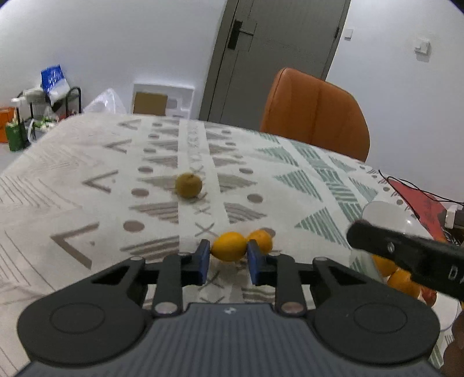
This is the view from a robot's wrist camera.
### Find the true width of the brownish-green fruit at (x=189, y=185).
27 mm

